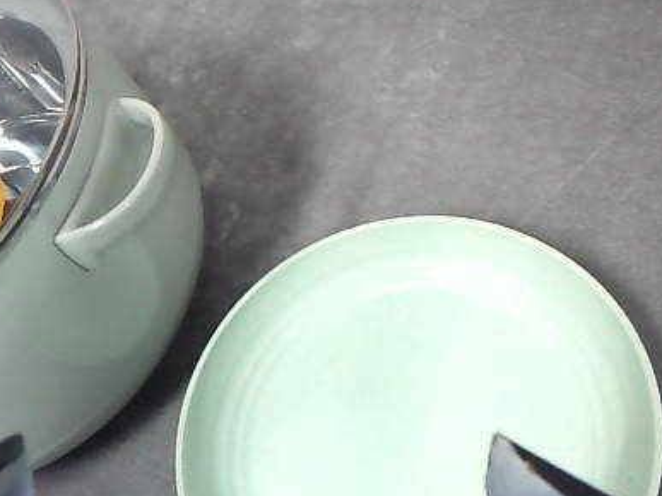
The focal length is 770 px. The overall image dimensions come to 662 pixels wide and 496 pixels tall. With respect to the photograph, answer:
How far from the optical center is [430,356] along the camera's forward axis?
1.168ft

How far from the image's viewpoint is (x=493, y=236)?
35.6 centimetres

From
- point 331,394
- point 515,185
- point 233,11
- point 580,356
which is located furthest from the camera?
point 233,11

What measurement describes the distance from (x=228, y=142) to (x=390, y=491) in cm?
24.3

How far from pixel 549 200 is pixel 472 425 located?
12.0 centimetres

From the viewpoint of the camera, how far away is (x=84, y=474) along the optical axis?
385mm

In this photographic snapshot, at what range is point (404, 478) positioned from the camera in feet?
1.08

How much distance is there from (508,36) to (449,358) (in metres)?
0.20

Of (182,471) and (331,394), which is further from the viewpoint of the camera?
(331,394)

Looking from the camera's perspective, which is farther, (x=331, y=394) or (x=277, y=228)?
(x=277, y=228)

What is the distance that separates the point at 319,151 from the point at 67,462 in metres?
0.22

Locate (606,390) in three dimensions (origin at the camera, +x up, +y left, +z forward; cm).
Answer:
(-5.8, -11.0, 31.8)

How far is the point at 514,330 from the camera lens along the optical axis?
348 mm

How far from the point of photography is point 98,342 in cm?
34.0

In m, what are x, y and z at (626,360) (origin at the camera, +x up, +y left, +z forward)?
(-0.044, -0.115, 0.313)

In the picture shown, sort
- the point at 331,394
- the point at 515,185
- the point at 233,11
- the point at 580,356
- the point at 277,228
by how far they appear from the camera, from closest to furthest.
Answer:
the point at 580,356, the point at 331,394, the point at 515,185, the point at 277,228, the point at 233,11

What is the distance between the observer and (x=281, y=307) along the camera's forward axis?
38.1cm

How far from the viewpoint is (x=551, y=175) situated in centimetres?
39.4

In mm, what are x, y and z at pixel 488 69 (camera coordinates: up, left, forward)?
(97, -85, 442)

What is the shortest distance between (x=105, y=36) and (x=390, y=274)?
33.0 cm

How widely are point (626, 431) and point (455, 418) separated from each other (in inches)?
2.65

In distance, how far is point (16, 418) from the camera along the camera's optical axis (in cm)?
32.8

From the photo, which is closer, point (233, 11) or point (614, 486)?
point (614, 486)
